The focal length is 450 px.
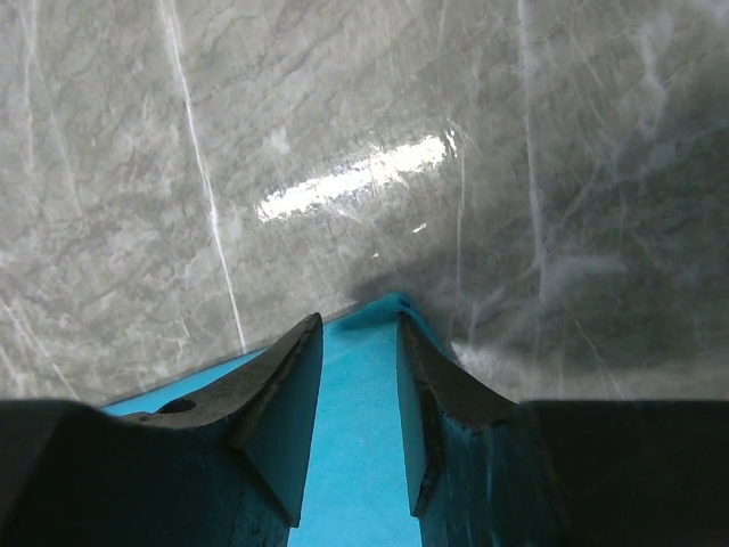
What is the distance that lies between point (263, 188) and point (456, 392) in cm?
10.4

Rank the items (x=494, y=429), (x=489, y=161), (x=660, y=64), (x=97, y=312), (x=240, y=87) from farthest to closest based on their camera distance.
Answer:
(x=97, y=312) → (x=240, y=87) → (x=489, y=161) → (x=660, y=64) → (x=494, y=429)

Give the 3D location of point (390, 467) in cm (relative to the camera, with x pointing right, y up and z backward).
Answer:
(0.7, -8.2, -18.5)

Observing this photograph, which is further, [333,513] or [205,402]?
[333,513]

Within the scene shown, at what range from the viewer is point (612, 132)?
4.35 inches

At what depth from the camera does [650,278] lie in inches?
4.68

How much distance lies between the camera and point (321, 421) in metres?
0.19

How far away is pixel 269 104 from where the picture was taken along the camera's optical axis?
0.472ft

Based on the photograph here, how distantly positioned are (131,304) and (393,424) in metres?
0.13

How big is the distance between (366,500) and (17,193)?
218mm

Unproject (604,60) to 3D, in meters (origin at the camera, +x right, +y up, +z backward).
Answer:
(0.055, 0.050, -0.106)

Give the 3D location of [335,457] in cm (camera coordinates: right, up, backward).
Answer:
(-1.6, -8.1, -19.3)

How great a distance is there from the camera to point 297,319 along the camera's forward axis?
17.2cm

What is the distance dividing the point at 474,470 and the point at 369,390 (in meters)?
0.12

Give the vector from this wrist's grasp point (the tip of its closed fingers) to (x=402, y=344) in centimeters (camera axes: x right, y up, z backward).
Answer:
(1.4, -0.3, 1.9)

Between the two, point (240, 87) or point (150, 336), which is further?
point (150, 336)

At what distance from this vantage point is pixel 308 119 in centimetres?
14.0

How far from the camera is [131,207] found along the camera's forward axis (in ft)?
0.61

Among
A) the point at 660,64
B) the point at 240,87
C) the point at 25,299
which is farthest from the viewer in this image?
the point at 25,299

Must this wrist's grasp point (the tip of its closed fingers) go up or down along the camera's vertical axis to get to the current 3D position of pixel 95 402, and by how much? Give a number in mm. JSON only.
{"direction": "down", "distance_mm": 57}

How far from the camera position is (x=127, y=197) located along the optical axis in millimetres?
184

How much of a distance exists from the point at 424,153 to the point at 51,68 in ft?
0.51

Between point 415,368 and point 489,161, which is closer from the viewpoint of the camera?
point 415,368

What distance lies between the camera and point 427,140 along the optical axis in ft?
0.42

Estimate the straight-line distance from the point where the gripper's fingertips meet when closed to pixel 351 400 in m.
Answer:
0.04

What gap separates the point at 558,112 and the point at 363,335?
9.5 cm

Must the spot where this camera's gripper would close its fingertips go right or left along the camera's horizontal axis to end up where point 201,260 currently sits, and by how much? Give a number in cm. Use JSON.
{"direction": "left", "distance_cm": 6.4}
